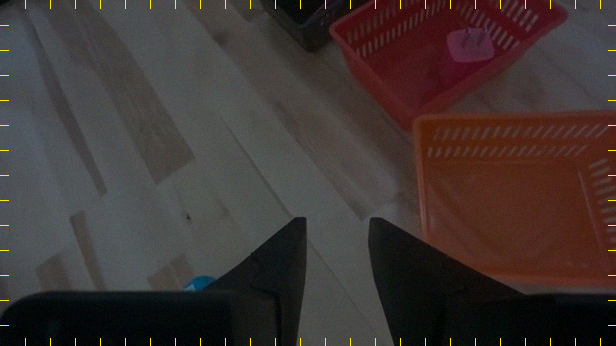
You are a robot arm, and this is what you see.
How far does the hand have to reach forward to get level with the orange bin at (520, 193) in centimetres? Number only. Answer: 13.5
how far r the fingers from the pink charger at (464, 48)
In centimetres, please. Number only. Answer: 23.3
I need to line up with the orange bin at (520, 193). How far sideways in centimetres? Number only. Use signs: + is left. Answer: -16.0
